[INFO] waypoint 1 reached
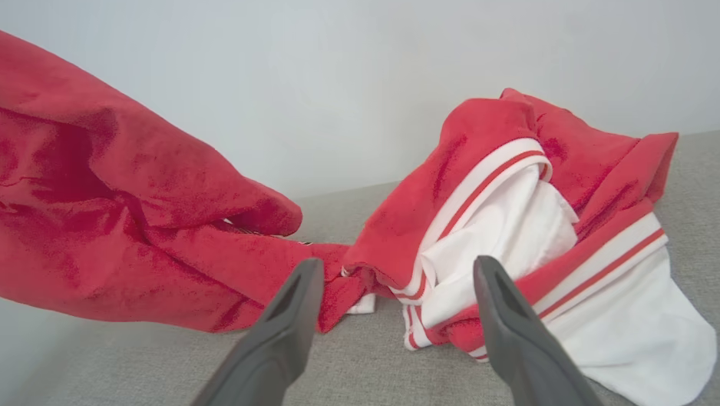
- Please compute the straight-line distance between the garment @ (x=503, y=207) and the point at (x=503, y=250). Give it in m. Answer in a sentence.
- The direct distance between the garment @ (x=503, y=207) and the point at (x=503, y=250) works out to 0.031 m.
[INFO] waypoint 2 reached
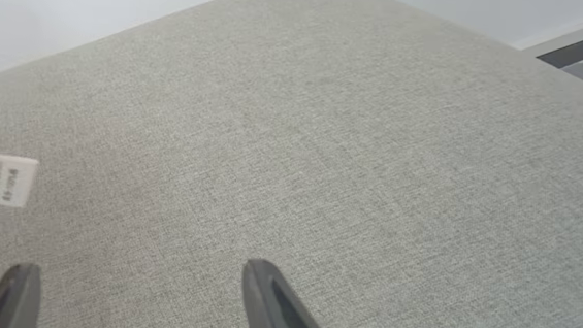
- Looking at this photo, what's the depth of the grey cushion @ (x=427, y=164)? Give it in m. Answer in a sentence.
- The camera sees the grey cushion @ (x=427, y=164) at a depth of 0.276 m.
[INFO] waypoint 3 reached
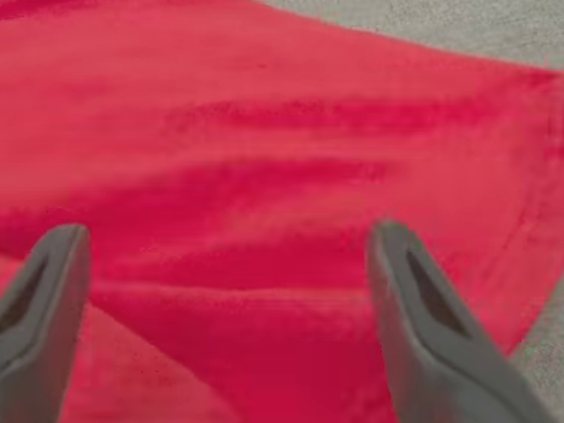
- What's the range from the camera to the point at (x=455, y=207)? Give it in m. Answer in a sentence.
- The photo places the point at (x=455, y=207) at a depth of 0.197 m.
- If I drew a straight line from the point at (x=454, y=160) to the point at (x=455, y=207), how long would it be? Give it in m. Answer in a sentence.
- Going straight from the point at (x=454, y=160) to the point at (x=455, y=207) covers 0.019 m.
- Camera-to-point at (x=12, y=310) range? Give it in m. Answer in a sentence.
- In camera coordinates, the point at (x=12, y=310) has a depth of 0.091 m.
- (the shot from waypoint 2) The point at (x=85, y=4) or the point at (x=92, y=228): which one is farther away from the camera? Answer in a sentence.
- Looking at the point at (x=85, y=4) and the point at (x=92, y=228), the one further back is the point at (x=85, y=4).
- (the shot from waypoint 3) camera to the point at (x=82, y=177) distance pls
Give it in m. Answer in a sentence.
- The distance from the camera to the point at (x=82, y=177) comes out to 0.212 m.
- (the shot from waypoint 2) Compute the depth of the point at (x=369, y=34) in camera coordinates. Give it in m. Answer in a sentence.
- From the lens, the point at (x=369, y=34) is about 0.403 m away.
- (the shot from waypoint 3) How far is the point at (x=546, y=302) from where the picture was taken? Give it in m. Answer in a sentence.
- The distance from the camera to the point at (x=546, y=302) comes out to 0.172 m.
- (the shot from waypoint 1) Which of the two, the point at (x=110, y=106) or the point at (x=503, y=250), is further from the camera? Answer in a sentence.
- Given the point at (x=110, y=106) and the point at (x=503, y=250), the farther one from the lens is the point at (x=110, y=106).
